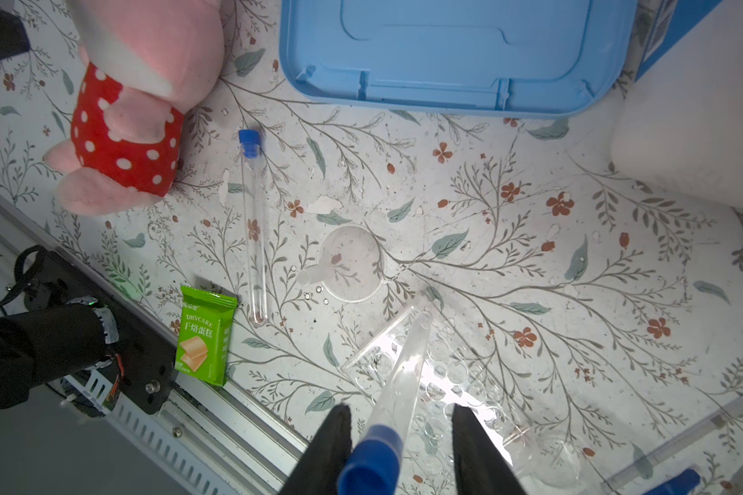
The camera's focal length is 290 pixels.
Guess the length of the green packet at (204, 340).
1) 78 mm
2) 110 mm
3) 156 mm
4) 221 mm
1)

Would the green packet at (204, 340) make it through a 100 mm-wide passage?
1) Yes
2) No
1)

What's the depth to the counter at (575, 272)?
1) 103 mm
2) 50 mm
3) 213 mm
3)

